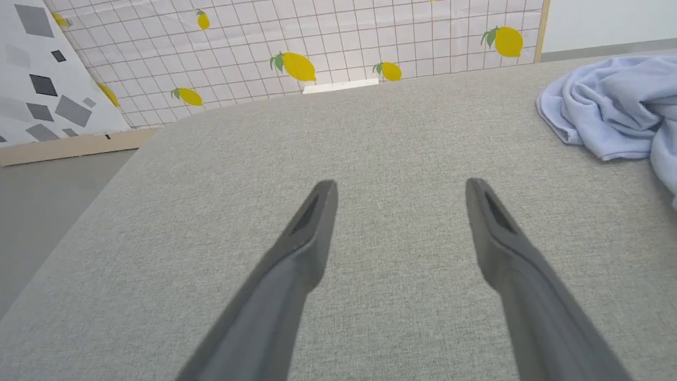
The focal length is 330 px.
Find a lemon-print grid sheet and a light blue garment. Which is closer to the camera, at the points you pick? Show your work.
Lemon-print grid sheet: at (211, 21), depth: about 82.0 cm
Light blue garment: at (641, 106), depth: about 26.2 cm
Comparison: 26.2 < 82.0
Closer: light blue garment
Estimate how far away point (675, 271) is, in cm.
19.4
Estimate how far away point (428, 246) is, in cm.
22.6
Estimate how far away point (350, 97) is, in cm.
41.7
